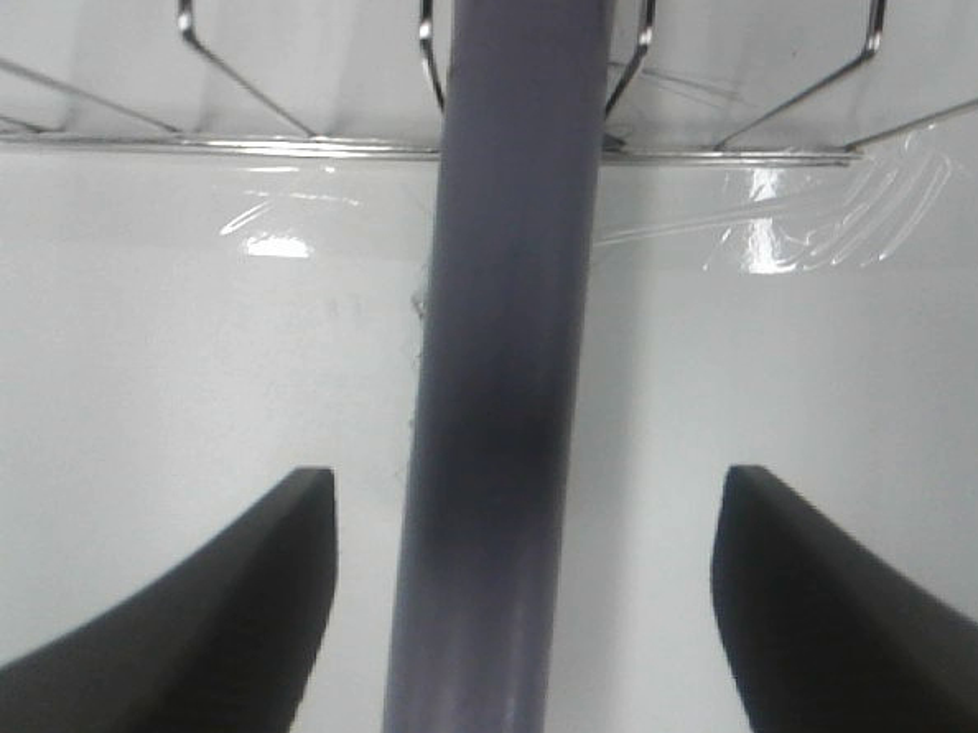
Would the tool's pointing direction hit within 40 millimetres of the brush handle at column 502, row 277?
Yes.

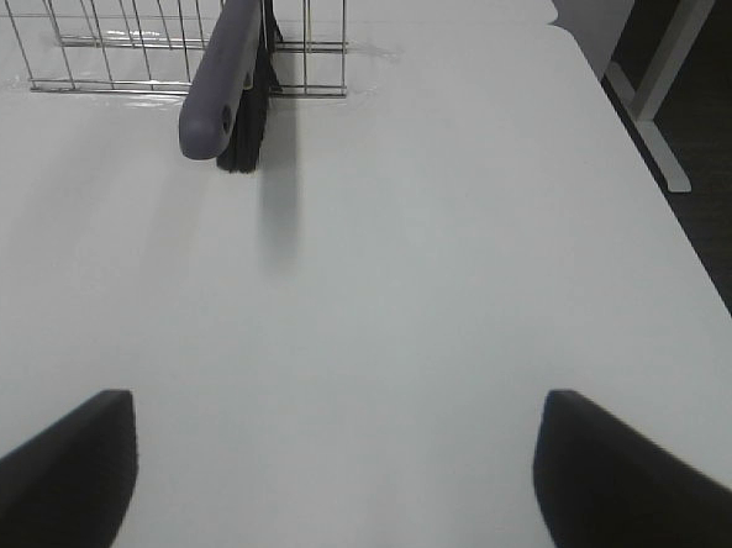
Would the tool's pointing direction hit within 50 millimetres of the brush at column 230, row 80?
No.

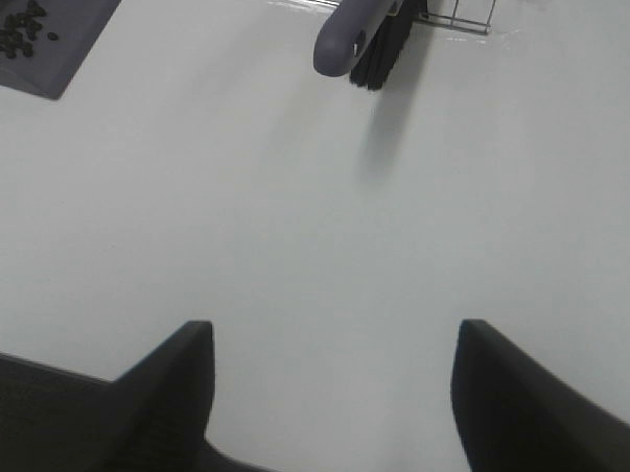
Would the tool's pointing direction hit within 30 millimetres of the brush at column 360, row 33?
No.

